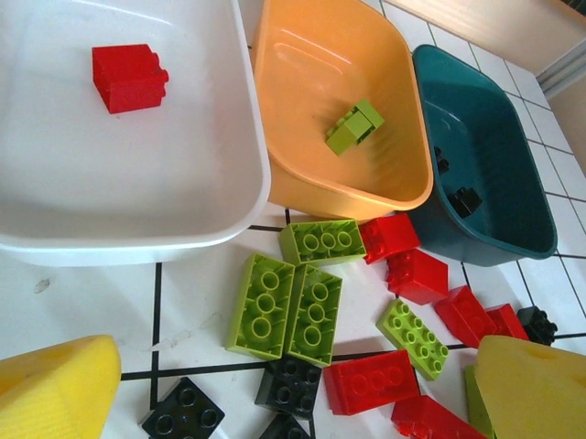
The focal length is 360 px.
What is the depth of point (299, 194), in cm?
26.6
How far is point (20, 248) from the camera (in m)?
0.148
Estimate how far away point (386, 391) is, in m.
0.250
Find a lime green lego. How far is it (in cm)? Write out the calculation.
Location: (399, 325)
Edges: (386, 310), (442, 370)
Span in pixels = sqrt((442 - 386)^2 + (370 - 310)^2) = 82 px
Actual span: about 6.6 cm
Distance from the camera = focal length * actual span / span in pixels = 360 * 6.6 / 82 = 29.0 cm
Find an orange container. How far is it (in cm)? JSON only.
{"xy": [326, 55], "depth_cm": 40.8}
